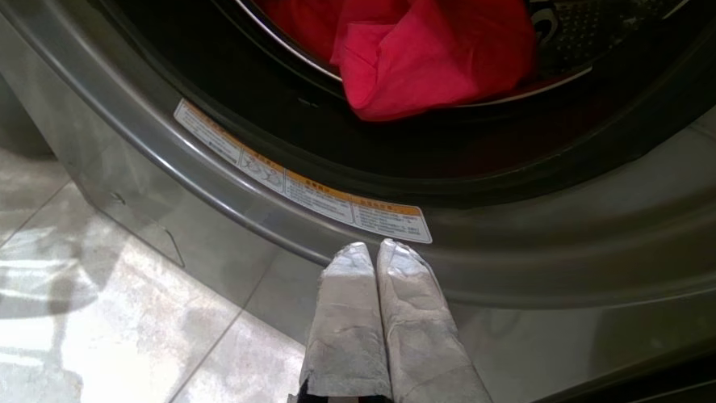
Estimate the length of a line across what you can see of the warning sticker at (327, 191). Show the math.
True size: about 24.2 cm
Endpoints: (181, 124), (431, 239)
Size in the image = sqrt((431 - 181)^2 + (239 - 124)^2) = 275 px
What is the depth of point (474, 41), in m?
0.366
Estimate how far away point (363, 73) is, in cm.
37.5
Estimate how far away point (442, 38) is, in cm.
35.3
